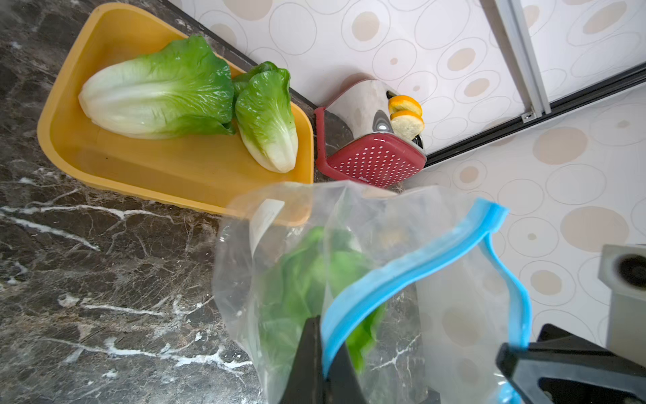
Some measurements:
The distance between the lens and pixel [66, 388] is 9.4 inches.
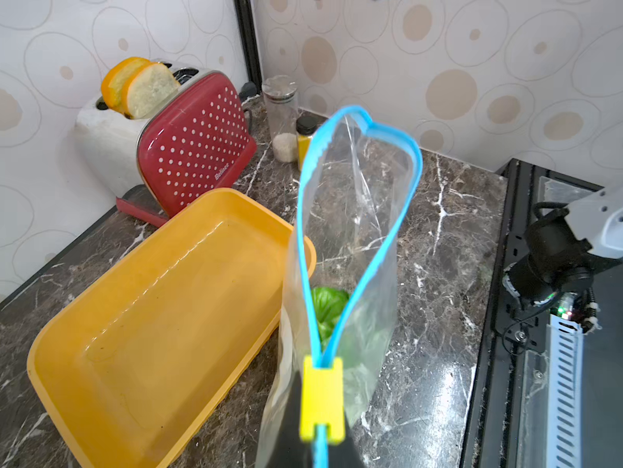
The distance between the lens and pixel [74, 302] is 14.4 inches.
